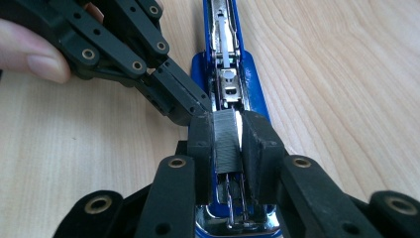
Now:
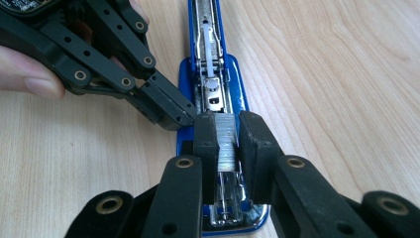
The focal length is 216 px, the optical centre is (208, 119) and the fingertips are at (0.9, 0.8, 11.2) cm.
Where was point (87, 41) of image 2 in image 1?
[99, 20]
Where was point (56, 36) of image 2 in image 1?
[65, 10]
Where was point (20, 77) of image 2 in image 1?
[22, 54]
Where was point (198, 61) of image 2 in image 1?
[213, 52]
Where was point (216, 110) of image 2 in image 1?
[232, 101]
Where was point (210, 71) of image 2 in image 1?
[226, 62]
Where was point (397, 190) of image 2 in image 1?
out of view
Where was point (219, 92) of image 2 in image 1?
[236, 83]
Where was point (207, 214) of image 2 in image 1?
[222, 216]
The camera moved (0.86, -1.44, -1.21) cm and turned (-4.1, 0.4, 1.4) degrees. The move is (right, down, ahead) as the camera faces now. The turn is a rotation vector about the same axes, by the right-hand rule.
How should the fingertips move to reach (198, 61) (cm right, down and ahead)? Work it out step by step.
Match in image 1: (213, 52)
Lens distortion: small
With the camera's turn undone = (213, 52) rotated by (4.1, -0.4, -1.4) degrees = (210, 35)
Parallax in y = 35 - 61 = -26 px
Pixels from centre = 35 - 119 = -84 px
Depth = (focal length * move down - pixels from centre * move ahead) / parallax = (216 * (-1.44) - (-84) * (-1.21)) / (-26) = (-311.04 - 101.64) / (-26) = -412.68 / (-26) = 15.9 cm
Right of the camera = (x - centre x) * depth / focal length = (198 - 208) * 15.9 / 216 = -0.7 cm
Down from the camera = (y - centre y) * depth / focal length = (61 - 119) * 15.9 / 216 = -4.3 cm
From the fingertips = (right, down, depth) - fingertips = (-0.7, -4.3, 15.9) - (0.9, 0.8, 11.2) = (-1.6, -5.1, 4.7) cm
Is that point where the fingertips would close? no
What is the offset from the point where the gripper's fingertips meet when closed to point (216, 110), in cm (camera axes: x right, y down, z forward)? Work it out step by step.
Match in image 1: (232, 101)
Lens distortion: small
With the camera's turn undone = (232, 101) rotated by (4.1, -0.4, -1.4) degrees = (230, 85)
Parallax in y = 85 - 110 = -25 px
Pixels from centre = 85 - 119 = -34 px
Depth = (focal length * move down - pixels from centre * move ahead) / parallax = (216 * (-1.44) - (-34) * (-1.21)) / (-25) = (-311.04 - 41.14) / (-25) = -352.18 / (-25) = 14.1 cm
Right of the camera = (x - centre x) * depth / focal length = (216 - 208) * 14.1 / 216 = 0.5 cm
Down from the camera = (y - centre y) * depth / focal length = (110 - 119) * 14.1 / 216 = -0.6 cm
From the fingertips = (right, down, depth) - fingertips = (0.5, -0.6, 14.1) - (0.9, 0.8, 11.2) = (-0.4, -1.4, 2.9) cm
Is that point where the fingertips would close? no
